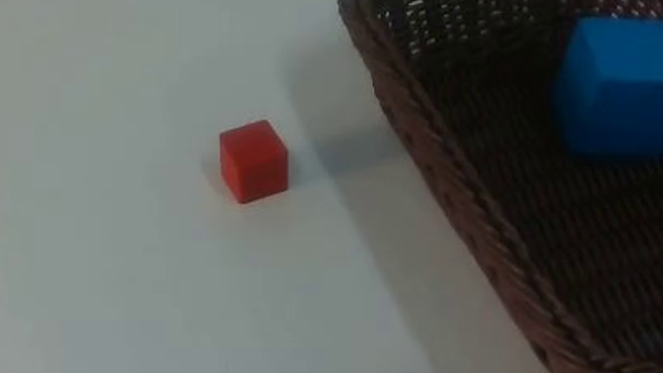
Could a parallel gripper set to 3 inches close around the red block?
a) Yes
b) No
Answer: a
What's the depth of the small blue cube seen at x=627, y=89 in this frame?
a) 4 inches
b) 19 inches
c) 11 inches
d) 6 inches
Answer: b
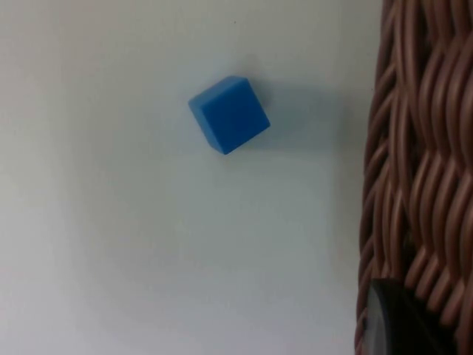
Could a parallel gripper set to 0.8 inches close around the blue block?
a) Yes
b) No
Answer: b
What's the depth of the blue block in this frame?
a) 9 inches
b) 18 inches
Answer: a
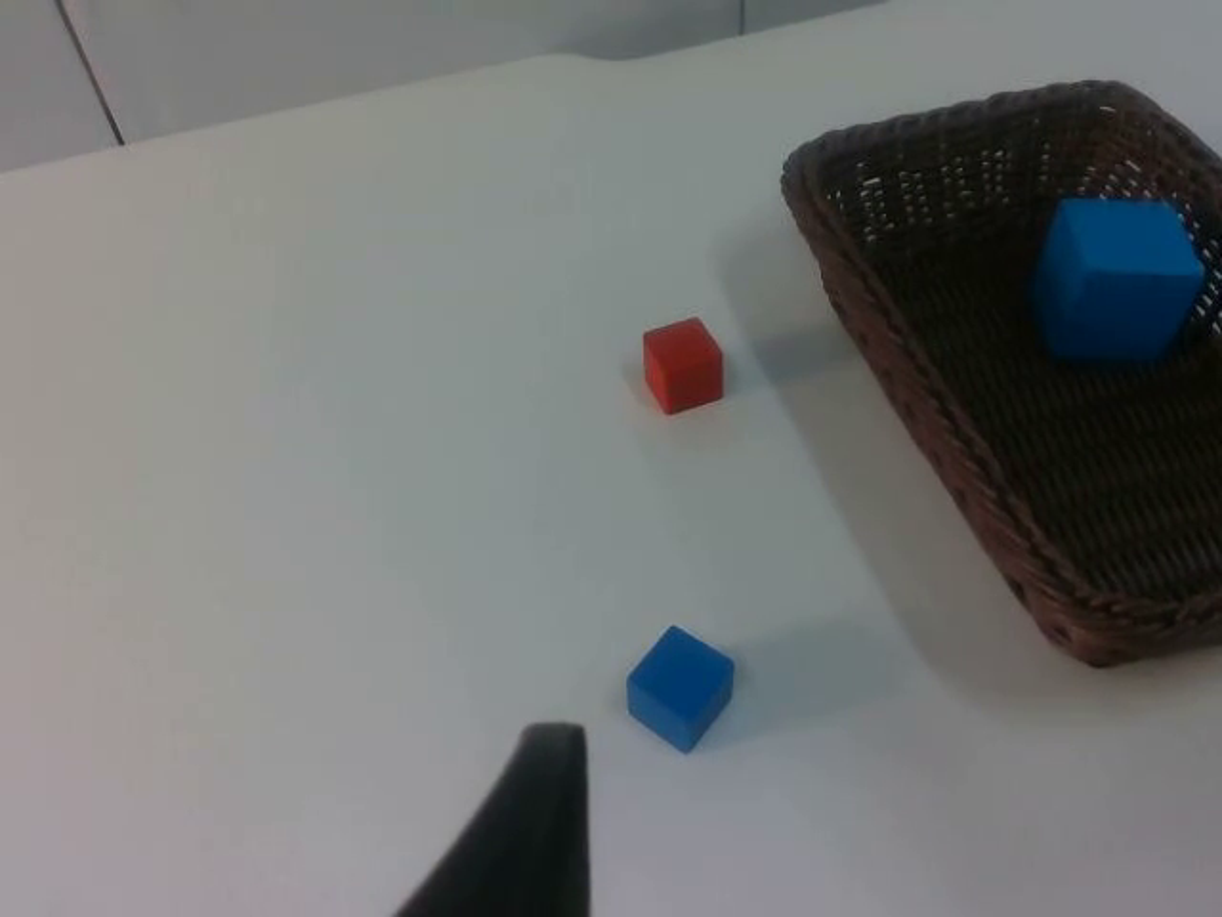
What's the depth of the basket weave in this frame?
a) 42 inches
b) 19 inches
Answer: b
